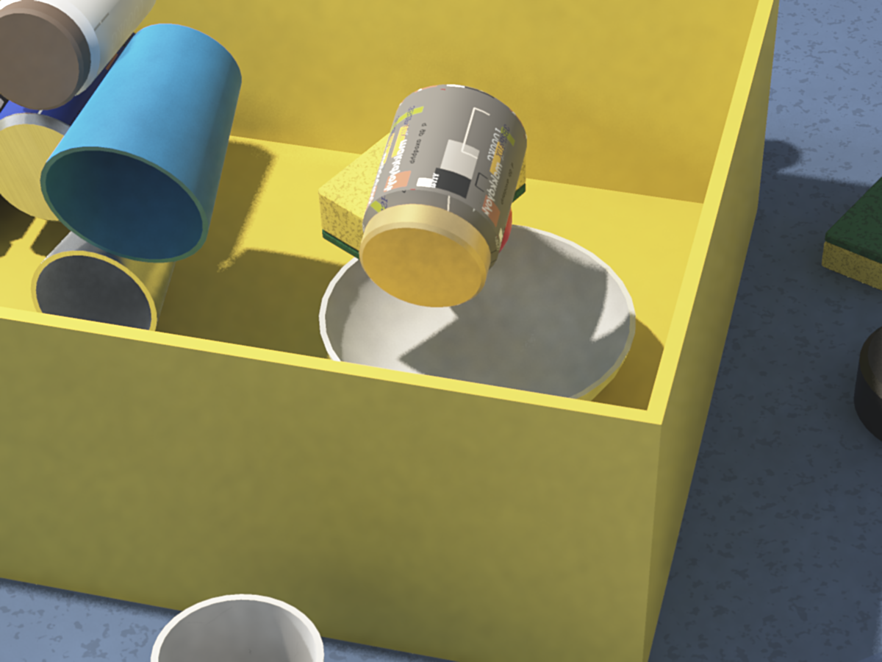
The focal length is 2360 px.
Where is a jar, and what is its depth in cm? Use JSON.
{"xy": [442, 196], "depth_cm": 112.2}
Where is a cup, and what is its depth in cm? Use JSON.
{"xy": [159, 126], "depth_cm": 120.0}
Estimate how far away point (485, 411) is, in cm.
102.4
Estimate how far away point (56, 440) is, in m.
1.101
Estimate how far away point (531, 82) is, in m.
1.387
